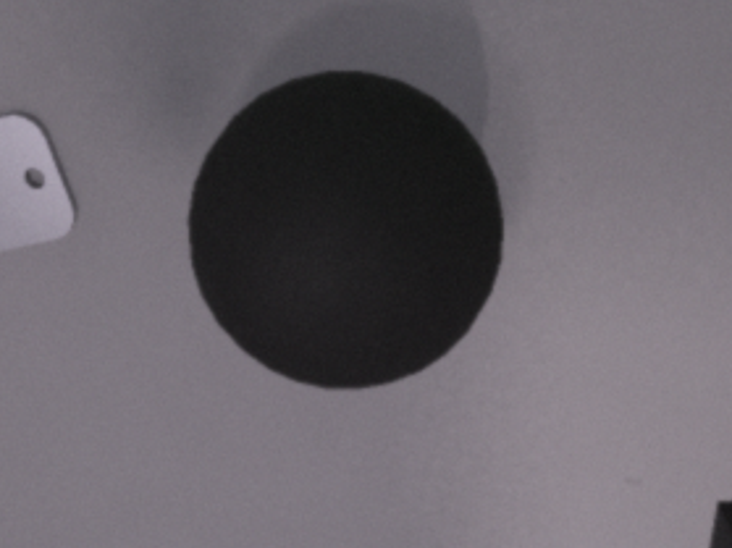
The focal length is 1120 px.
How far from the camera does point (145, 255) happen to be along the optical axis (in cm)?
22.3

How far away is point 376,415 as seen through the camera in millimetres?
233

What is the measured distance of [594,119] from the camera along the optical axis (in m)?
0.21

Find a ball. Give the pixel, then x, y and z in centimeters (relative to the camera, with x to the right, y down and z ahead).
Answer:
(345, 229), at (-0.3, -0.6, 16.4)

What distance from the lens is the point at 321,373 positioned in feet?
0.58

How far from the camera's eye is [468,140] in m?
0.18

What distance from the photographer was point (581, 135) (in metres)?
0.21
